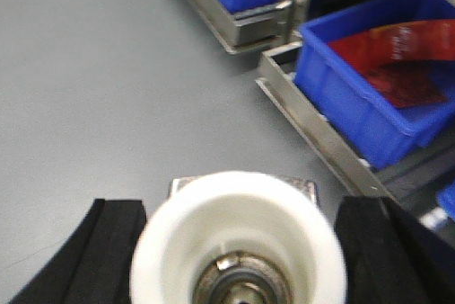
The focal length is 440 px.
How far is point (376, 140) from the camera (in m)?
0.997
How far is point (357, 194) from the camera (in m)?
1.098
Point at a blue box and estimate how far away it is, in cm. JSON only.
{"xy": [383, 132], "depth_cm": 96.9}
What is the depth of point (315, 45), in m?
1.043
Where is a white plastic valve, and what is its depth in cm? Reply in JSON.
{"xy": [226, 213], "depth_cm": 12.5}
